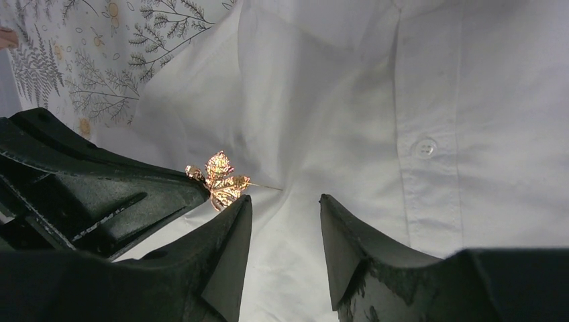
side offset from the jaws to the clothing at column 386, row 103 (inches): 2.1 right
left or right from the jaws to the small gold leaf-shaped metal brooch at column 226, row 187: left
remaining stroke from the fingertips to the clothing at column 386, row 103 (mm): 44
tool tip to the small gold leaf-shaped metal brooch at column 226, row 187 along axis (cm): 2.6
